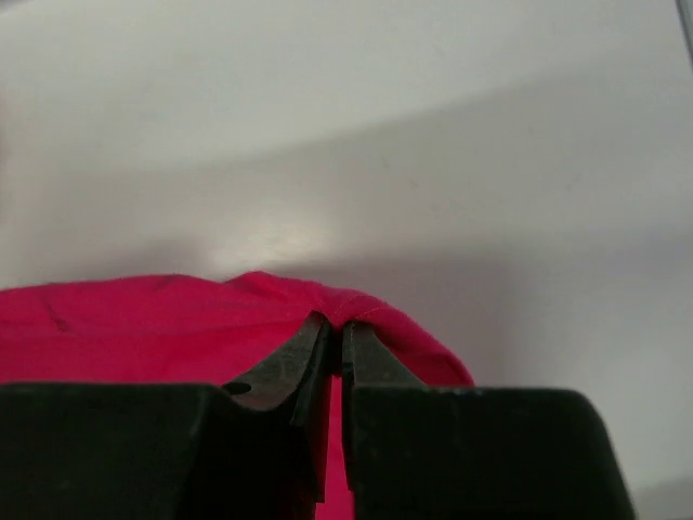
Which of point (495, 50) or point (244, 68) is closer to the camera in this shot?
point (495, 50)

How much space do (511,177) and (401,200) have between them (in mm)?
112

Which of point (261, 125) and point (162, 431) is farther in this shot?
point (261, 125)

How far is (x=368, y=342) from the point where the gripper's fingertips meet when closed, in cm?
4.8

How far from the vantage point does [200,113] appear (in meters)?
0.478

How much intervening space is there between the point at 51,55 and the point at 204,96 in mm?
210

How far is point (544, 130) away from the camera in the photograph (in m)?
0.417

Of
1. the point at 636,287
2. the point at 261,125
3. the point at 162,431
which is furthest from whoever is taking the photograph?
the point at 261,125

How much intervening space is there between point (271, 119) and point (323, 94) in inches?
2.48

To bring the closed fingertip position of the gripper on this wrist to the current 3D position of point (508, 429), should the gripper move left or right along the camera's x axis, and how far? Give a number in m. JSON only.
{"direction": "right", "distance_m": 0.017}

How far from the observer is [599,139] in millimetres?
409

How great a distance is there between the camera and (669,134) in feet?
1.306

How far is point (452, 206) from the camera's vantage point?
1.420 feet

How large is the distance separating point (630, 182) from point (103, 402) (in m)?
0.475

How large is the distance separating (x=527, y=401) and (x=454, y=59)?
1.511ft

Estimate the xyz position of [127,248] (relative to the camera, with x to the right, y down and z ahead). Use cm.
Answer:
(-26.7, -1.1, 49.5)

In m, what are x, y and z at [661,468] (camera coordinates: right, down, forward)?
(0.293, 0.202, 0.403)

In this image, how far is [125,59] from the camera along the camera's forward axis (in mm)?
494

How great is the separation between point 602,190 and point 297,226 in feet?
1.012

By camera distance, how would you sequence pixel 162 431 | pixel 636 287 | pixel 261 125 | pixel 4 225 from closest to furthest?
pixel 162 431
pixel 636 287
pixel 261 125
pixel 4 225

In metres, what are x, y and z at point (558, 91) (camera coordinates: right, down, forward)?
(0.200, -0.164, 0.415)

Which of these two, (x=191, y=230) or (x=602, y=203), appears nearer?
(x=602, y=203)

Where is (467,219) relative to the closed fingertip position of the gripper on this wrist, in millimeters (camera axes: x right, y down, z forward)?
(119, -57, 281)

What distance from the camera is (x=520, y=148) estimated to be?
1.381 ft

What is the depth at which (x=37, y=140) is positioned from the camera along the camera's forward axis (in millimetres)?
514

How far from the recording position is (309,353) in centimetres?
9.6

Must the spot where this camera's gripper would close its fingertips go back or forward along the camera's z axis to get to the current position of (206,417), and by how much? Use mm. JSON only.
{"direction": "back", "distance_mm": 116}
